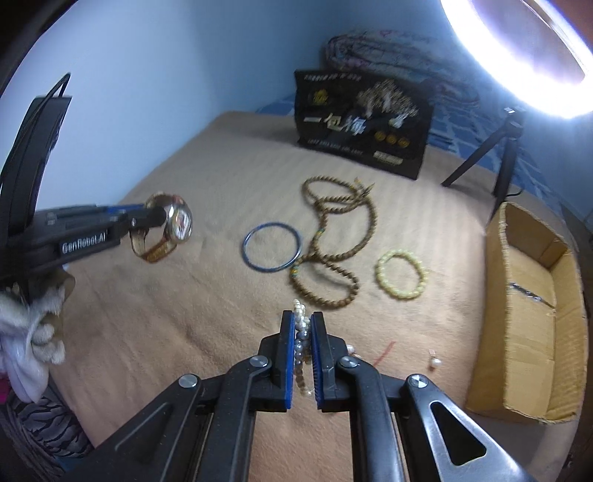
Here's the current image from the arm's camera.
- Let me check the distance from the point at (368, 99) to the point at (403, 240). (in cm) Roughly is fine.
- Just about 23 cm.
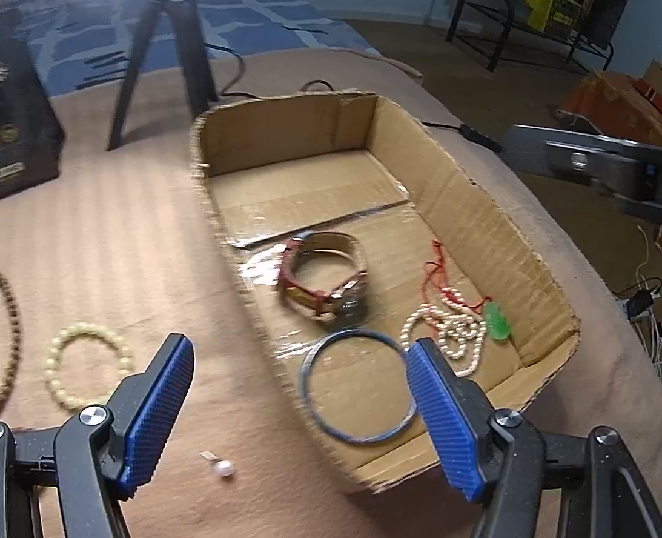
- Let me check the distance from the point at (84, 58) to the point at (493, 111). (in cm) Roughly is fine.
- Just about 130 cm.
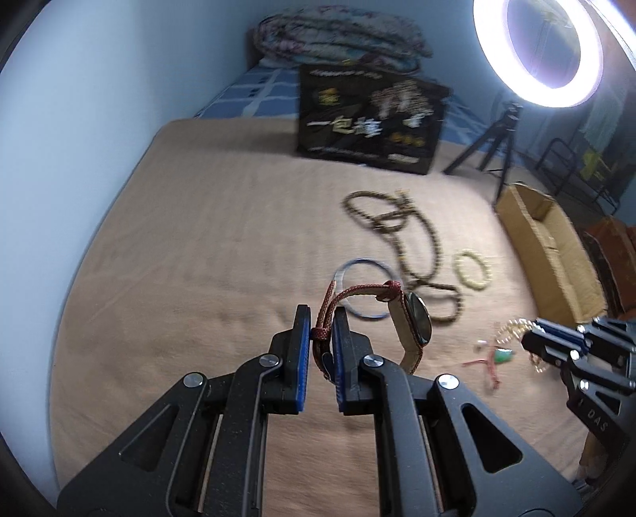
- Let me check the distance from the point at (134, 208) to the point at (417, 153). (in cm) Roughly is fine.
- Just about 45 cm.
